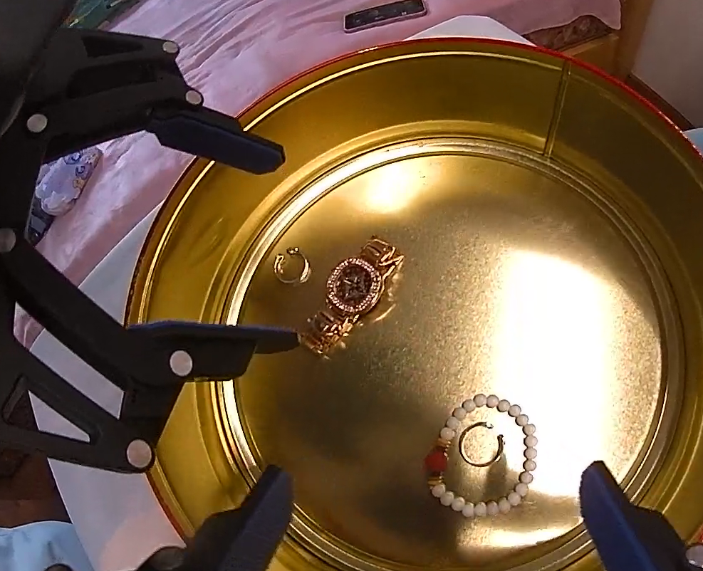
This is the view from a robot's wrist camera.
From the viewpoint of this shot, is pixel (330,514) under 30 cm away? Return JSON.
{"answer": true}
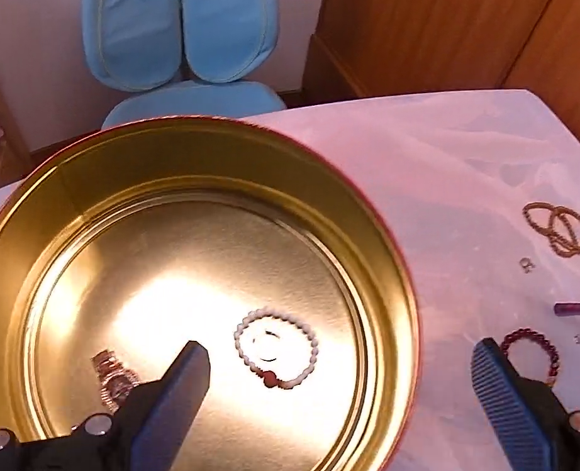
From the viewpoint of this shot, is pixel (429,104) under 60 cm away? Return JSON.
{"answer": true}
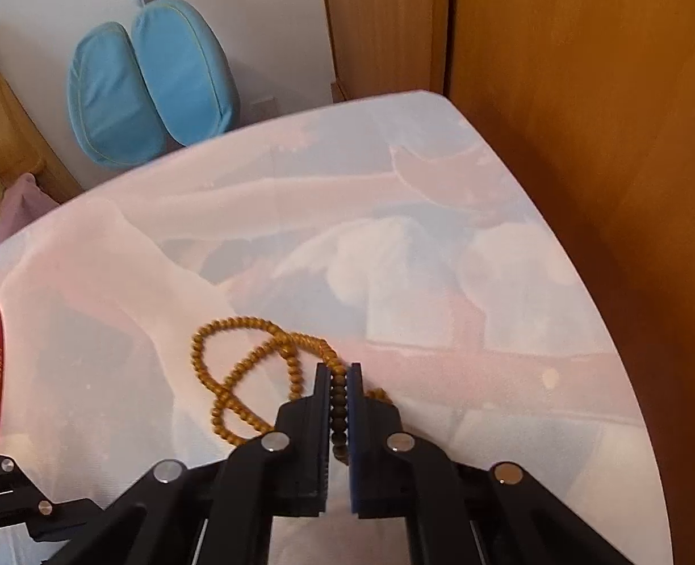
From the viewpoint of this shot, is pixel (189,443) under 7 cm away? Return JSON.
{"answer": false}
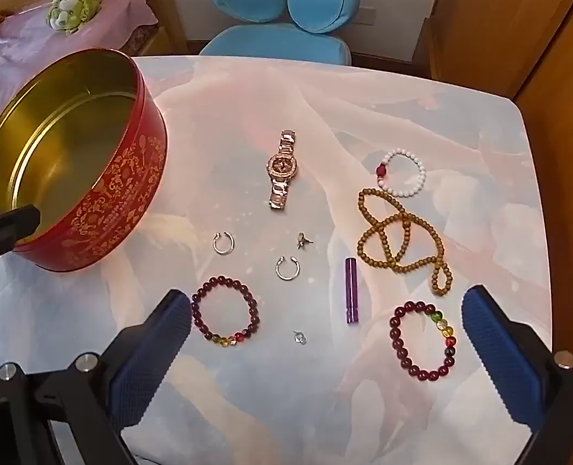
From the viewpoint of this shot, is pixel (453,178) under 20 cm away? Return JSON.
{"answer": false}
